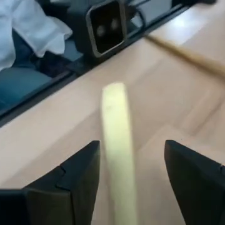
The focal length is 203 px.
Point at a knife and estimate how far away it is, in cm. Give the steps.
Position in the image: (119, 150)
Edges: (104, 155), (133, 153)
Size in pixels = sqrt((133 - 104)**2 + (155 - 153)**2) = 29 px
True size ~ 1.7 cm
Depth = focal length * true size / size in pixels = 203 * 1.7 / 29 = 11.9 cm
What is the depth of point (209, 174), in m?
0.068
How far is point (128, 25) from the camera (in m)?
0.230
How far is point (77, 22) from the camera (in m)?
0.171
